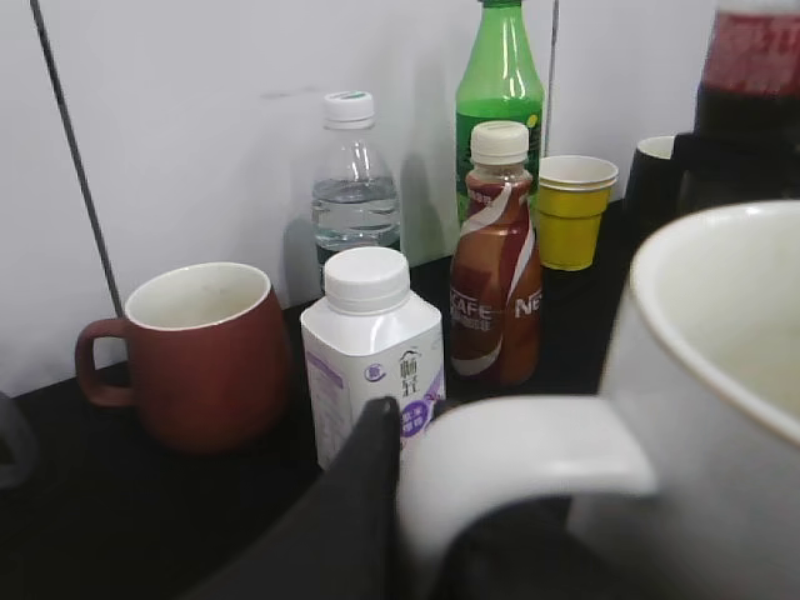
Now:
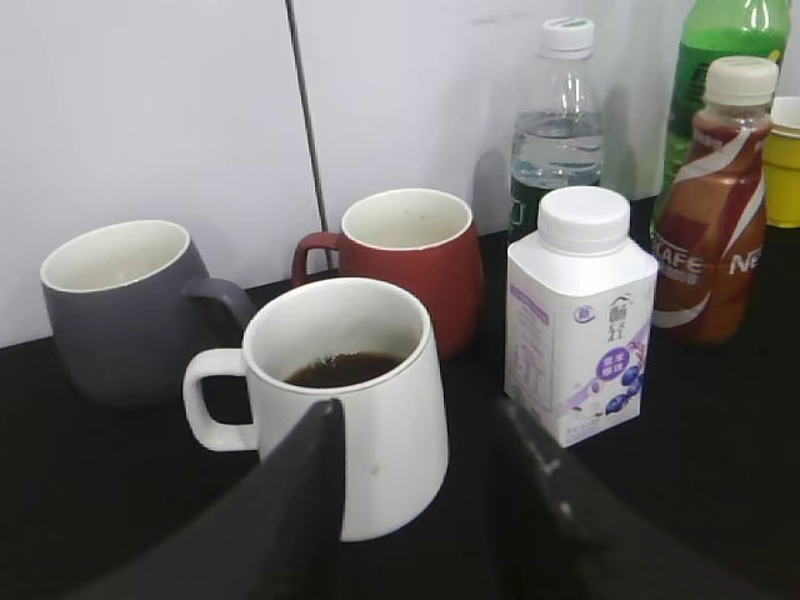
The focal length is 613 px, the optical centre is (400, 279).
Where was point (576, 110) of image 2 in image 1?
[367, 176]
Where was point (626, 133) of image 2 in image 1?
[427, 195]
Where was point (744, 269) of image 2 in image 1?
[528, 311]
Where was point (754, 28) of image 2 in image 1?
[513, 96]
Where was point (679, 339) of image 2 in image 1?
[484, 385]
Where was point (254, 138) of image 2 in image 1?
[24, 222]
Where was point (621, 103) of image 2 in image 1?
[419, 169]
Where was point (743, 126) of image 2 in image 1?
[506, 182]
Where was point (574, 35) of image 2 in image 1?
[354, 106]
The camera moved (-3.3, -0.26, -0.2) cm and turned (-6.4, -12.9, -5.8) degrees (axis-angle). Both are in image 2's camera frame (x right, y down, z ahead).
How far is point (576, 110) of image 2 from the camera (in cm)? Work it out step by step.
In image 1: (367, 176)
Lens distortion: small
Corrected for the turn = (367, 176) rotated by (6.4, 12.9, 5.8) degrees = (522, 106)
Parallax in x = 522 - 576 = -54 px
Pixels from centre = 522 - 400 = 122 px
Depth = (focal length * move right - pixels from centre * move ahead) / parallax = (613 * (-3.3) - 122 * (-0.2)) / (-54) = (-2022.9 - (-24.4)) / (-54) = -1998.5 / (-54) = 37.0 cm
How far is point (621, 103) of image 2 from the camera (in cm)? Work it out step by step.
In image 1: (419, 169)
Lens distortion: small
Corrected for the turn = (419, 169) rotated by (6.4, 12.9, 5.8) degrees = (579, 101)
Parallax in x = 579 - 621 = -42 px
Pixels from centre = 579 - 400 = 179 px
Depth = (focal length * move right - pixels from centre * move ahead) / parallax = (613 * (-3.3) - 179 * (-0.2)) / (-42) = (-2022.9 - (-35.8)) / (-42) = -1987.1 / (-42) = 47.3 cm
